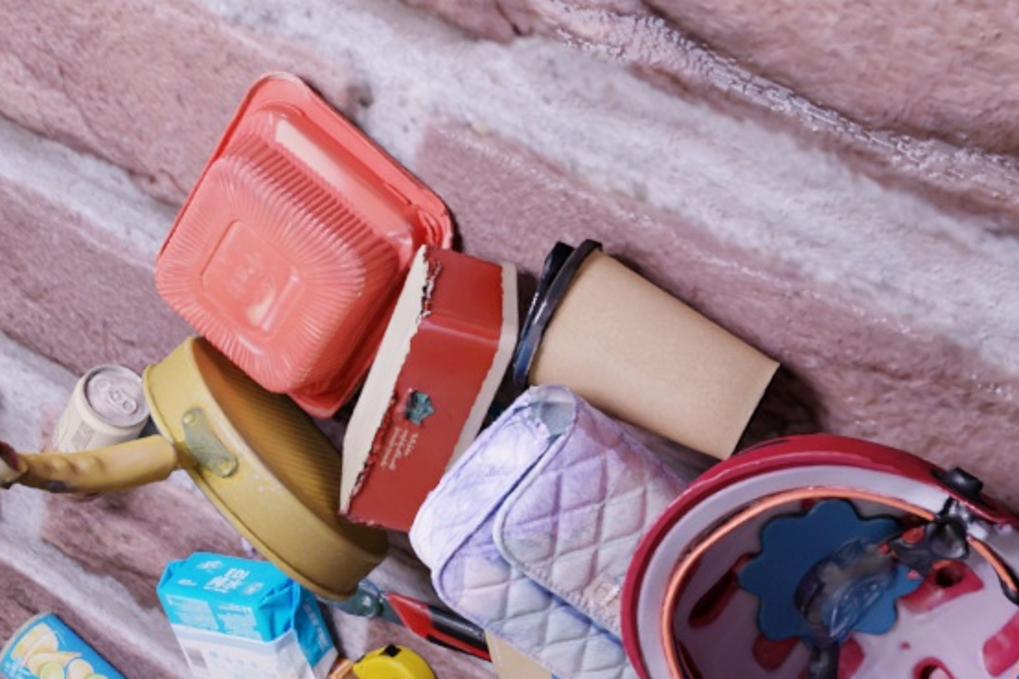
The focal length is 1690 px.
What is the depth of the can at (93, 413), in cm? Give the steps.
Opposite edges: (53, 429), (150, 429)
Physical span parallel to the image plane ≈ 7.4 cm
Span in pixels = 150 - 53 = 97 px
Distance from the camera = focal length * physical span / span in pixels = 1690 * 7.4 / 97 = 128.9 cm
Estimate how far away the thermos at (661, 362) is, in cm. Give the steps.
Opposite edges: (529, 307), (766, 393)
Physical span parallel to the image plane ≈ 13.8 cm
Span in pixels = sqrt((766 - 529)^2 + (393 - 307)^2) = 252 px
Distance from the camera = focal length * physical span / span in pixels = 1690 * 13.8 / 252 = 92.5 cm
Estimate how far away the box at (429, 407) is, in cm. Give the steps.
Opposite edges: (480, 258), (373, 527)
Physical span parallel to the image plane ≈ 17.3 cm
Span in pixels = sqrt((480 - 373)^2 + (527 - 258)^2) = 289 px
Distance from the camera = focal length * physical span / span in pixels = 1690 * 17.3 / 289 = 101.2 cm
